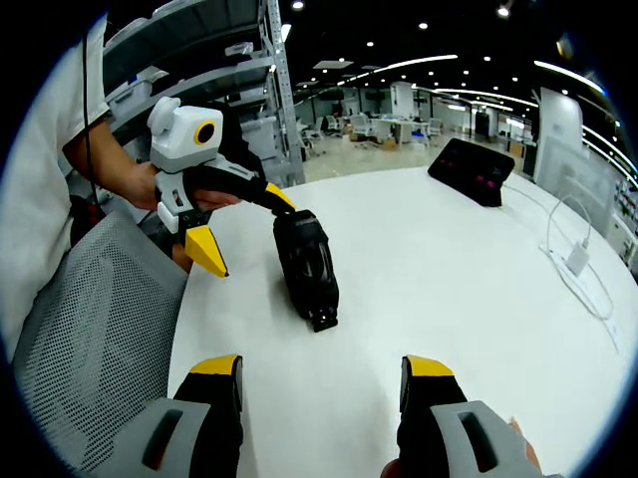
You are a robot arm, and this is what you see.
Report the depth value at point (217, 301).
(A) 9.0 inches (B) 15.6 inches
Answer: A
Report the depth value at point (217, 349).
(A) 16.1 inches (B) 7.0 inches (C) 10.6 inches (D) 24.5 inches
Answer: B
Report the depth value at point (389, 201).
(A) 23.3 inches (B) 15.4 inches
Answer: B
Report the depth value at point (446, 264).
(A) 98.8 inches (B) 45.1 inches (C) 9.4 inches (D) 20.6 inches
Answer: C
